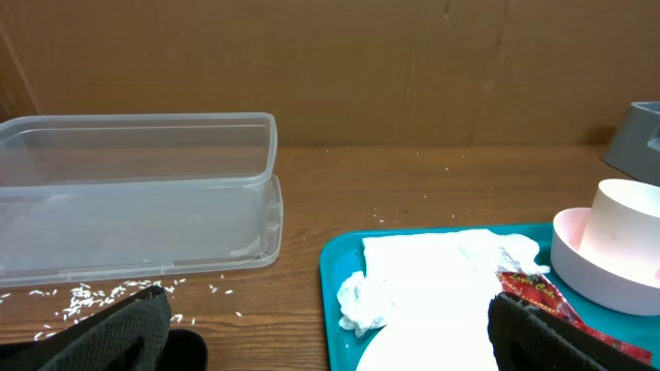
measured fingertip distance to the tub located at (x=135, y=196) (centimetres) = 25
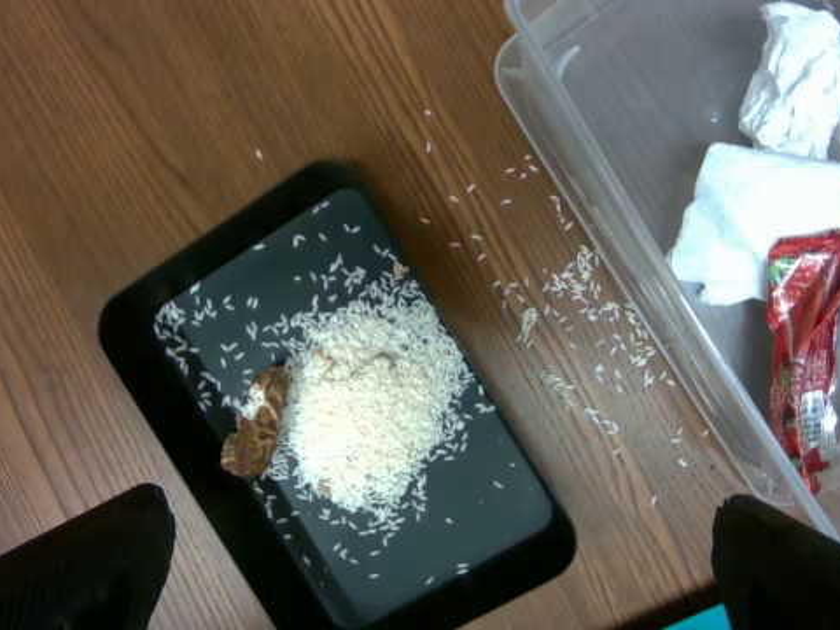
measured fingertip distance to the brown scrap (centimetres) = 28
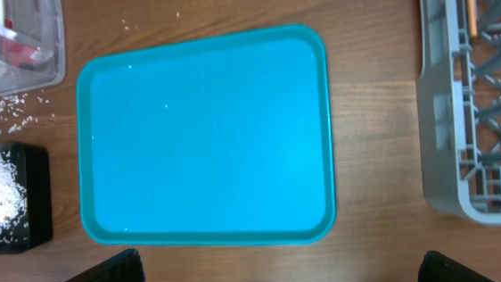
measured fingertip distance to the grey dish rack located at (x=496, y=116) (centimetres) = 38
